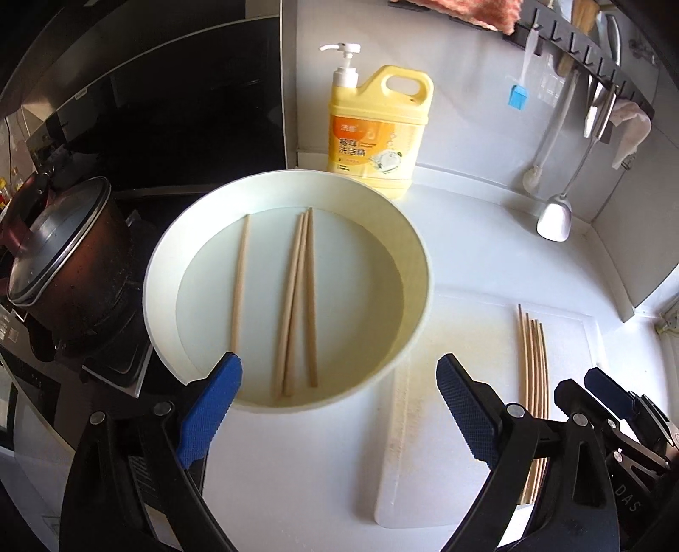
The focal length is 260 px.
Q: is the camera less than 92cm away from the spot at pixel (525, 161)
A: yes
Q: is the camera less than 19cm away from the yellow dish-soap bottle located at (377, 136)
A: no
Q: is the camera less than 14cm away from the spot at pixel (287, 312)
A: no
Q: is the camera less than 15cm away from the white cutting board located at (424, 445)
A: no
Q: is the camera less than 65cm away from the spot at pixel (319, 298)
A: yes
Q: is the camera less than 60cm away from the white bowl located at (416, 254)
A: yes
